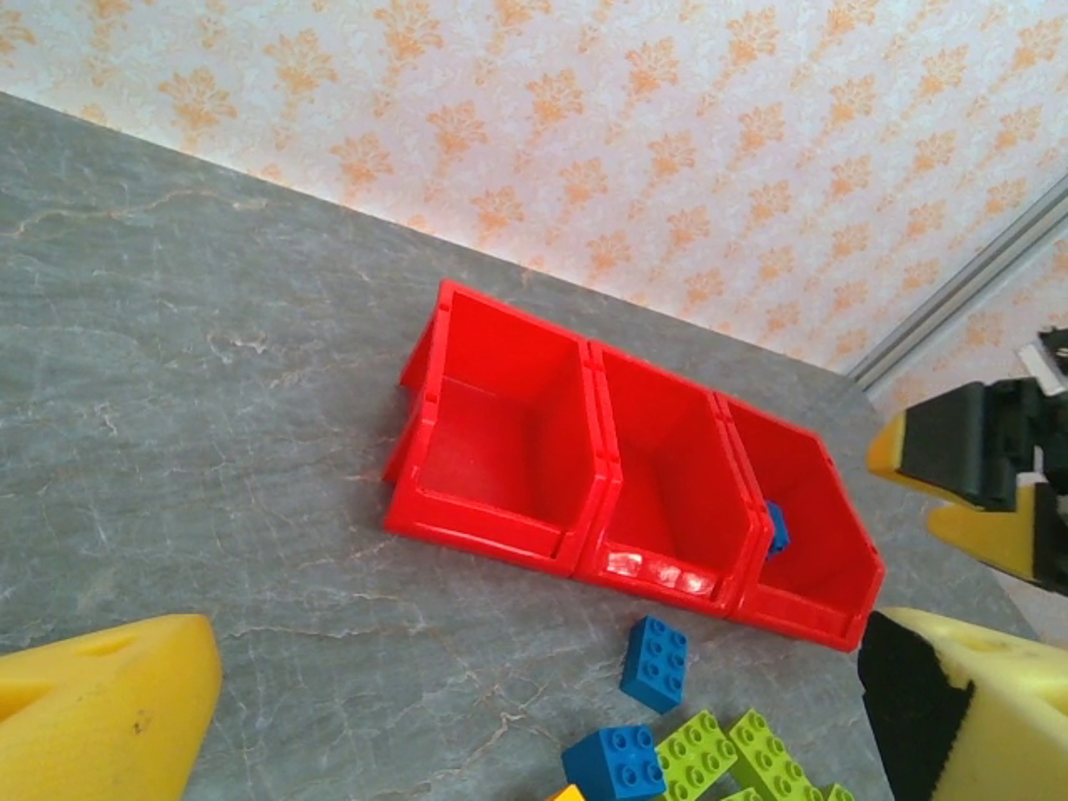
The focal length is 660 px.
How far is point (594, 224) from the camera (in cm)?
71.3
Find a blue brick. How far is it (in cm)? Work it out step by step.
Pixel: (654, 668)
Edges: (649, 704), (663, 623)
Apparent span = √((663 − 649)² + (704 − 623)²) = 82 px
True span ≈ 4.9 cm
Distance = focal length × true span / apparent span = 660 × 4.9 / 82 = 39.4 cm
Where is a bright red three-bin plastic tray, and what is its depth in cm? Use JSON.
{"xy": [554, 454], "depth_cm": 46.5}
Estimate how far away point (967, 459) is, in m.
0.308
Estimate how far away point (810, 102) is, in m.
0.661
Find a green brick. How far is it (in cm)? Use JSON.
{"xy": [698, 751], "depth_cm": 37.0}
